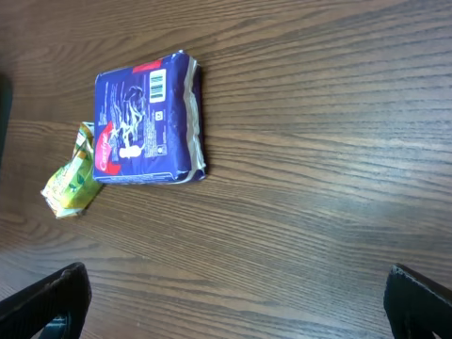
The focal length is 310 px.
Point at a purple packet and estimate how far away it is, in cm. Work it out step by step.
Position in the image: (147, 119)
Endpoints: (149, 63), (149, 183)
Apparent size = 183 − 63 = 120 px
Real size ≈ 12.2 cm
Depth = focal length × real size ÷ apparent size = 310 × 12.2 ÷ 120 = 31.5 cm
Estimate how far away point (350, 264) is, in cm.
26.5
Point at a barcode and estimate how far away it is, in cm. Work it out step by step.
Position in the image: (157, 74)
Endpoints: (157, 70), (157, 102)
Apparent size = 102 − 70 = 32 px
Real size ≈ 3.3 cm
Depth = focal length × real size ÷ apparent size = 310 × 3.3 ÷ 32 = 32.0 cm
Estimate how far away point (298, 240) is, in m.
0.287
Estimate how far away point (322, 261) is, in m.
0.276
